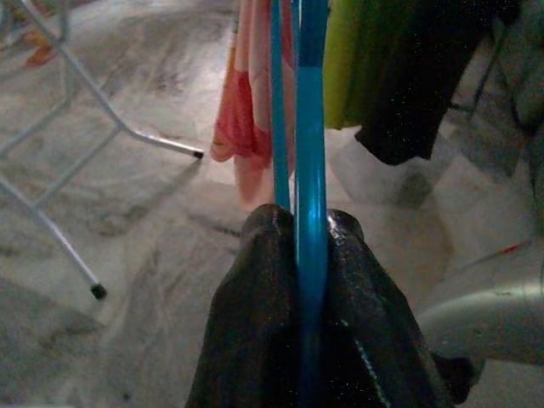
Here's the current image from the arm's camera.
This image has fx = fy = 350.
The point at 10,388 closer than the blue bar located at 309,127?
no

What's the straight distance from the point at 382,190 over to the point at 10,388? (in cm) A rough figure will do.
99 cm

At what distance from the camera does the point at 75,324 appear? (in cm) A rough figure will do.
74 cm

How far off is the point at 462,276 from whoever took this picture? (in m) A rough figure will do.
0.33 m

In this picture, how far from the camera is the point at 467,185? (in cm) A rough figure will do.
106 cm

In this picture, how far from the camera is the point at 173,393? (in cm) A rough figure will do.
67 cm

